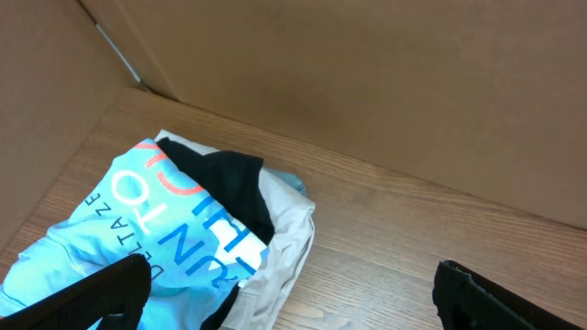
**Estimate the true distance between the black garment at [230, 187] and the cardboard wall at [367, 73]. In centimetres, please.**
Looks like 21.4cm.

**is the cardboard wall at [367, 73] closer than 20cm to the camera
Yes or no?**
No.

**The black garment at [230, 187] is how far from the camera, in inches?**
It's about 15.1in away.

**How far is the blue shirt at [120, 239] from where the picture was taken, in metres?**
Depth: 0.281m.

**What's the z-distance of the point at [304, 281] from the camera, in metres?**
Estimated at 0.440m.

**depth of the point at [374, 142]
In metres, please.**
0.452m from the camera.

